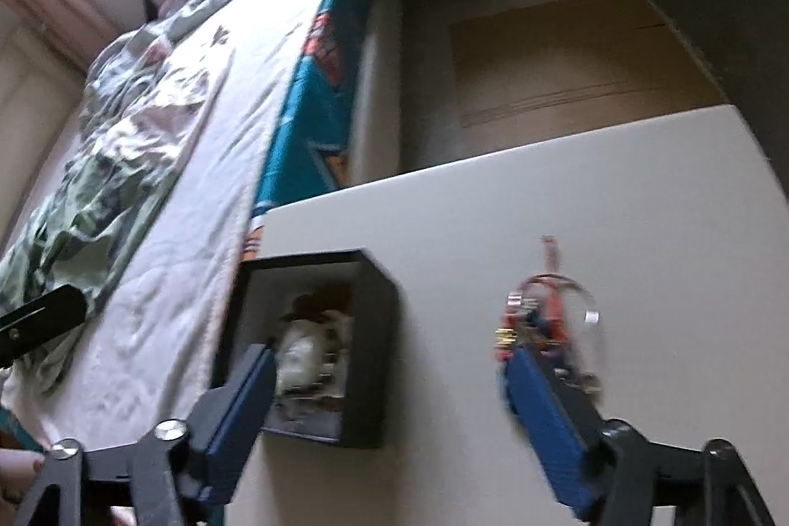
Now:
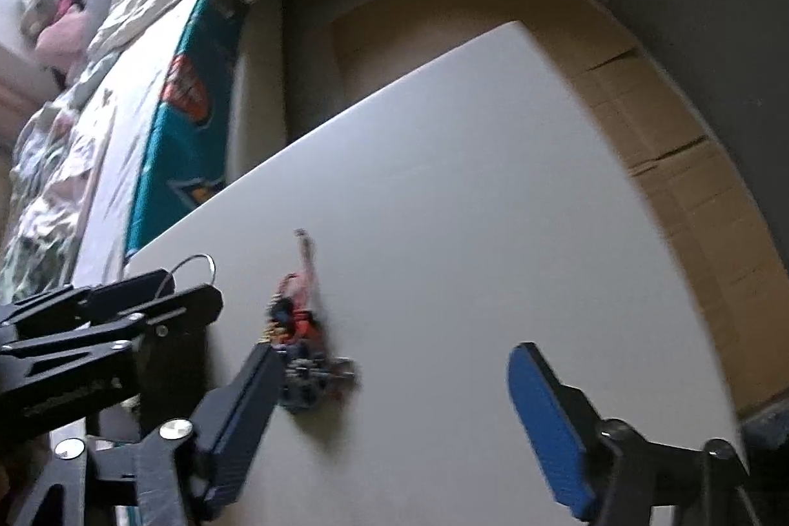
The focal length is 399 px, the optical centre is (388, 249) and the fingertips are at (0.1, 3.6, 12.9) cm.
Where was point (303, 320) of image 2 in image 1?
[559, 328]
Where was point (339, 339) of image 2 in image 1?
[587, 352]
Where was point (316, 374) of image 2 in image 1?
[567, 385]
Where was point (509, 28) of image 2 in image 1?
[731, 113]
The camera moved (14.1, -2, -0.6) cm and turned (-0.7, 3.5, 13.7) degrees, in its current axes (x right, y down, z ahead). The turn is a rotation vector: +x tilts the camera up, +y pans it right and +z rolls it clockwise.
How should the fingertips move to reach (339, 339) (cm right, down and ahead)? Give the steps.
In image 1: (587, 352)
Lens distortion: too large to triangulate
Depth ≈ 22.0 cm
Right of the camera ≈ -2.8 cm
Down from the camera ≈ 5.1 cm
From the fingertips = (right, down, depth) - fingertips = (-2.8, 5.1, 22.0) - (0.1, 3.6, 12.9) = (-2.9, 1.5, 9.1) cm
If I closed now, would that point be between the fingertips? no
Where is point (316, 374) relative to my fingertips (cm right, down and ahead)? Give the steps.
In image 1: (567, 385)
Lens distortion: too large to triangulate
Depth ≈ 20.8 cm
Right of the camera ≈ -3.9 cm
Down from the camera ≈ 6.9 cm
From the fingertips = (right, down, depth) - fingertips = (-3.9, 6.9, 20.8) - (0.1, 3.6, 12.9) = (-4.0, 3.3, 7.9) cm
If I closed now, would that point be between the fingertips? no
